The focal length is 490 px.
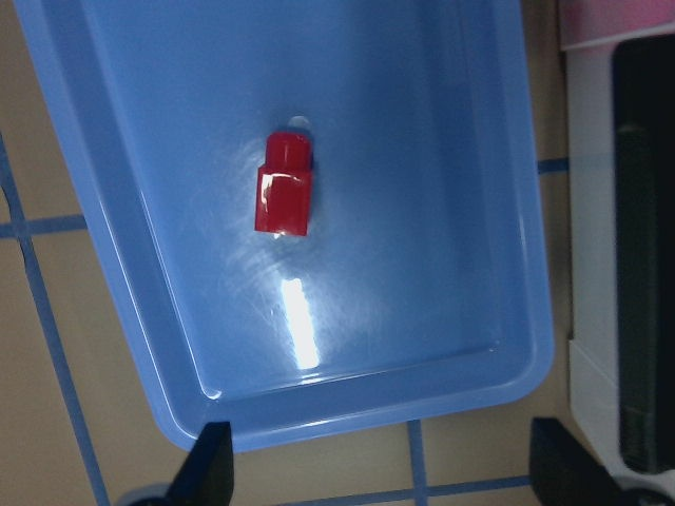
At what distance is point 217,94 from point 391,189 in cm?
11.7

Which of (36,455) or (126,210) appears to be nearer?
(126,210)

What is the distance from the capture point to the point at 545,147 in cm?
29.6

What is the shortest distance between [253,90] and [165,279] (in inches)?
5.16

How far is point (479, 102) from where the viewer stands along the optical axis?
28.4 centimetres

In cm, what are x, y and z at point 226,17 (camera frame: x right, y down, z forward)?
(-6.4, -13.3, 27.4)

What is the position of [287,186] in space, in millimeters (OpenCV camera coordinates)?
(-30, -39, 276)

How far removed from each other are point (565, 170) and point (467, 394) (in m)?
0.155

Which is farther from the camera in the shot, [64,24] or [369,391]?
[369,391]

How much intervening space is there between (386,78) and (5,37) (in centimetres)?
21.6

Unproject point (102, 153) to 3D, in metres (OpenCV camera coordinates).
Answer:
(-0.134, -0.057, 0.275)

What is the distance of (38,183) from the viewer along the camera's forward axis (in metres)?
0.296

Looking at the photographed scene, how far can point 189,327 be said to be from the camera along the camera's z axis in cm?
32.4

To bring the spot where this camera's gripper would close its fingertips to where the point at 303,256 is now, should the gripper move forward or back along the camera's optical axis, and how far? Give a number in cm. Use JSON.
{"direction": "forward", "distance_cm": 15.3}

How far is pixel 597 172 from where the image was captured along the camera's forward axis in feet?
0.878

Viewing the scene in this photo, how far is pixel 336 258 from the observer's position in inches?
12.35

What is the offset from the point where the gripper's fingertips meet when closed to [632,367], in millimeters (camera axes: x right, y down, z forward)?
(110, -10, 45)

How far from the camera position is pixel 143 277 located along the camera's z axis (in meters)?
0.298

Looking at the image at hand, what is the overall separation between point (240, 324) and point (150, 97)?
150 mm

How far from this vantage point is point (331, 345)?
1.083ft

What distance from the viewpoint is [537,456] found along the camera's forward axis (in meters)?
0.140

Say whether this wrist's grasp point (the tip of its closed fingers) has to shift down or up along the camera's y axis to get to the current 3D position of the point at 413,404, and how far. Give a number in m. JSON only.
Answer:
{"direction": "down", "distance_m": 0.042}

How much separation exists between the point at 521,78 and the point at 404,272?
131 mm

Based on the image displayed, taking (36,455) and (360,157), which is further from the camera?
(36,455)

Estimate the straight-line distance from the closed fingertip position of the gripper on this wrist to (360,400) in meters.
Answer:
0.176
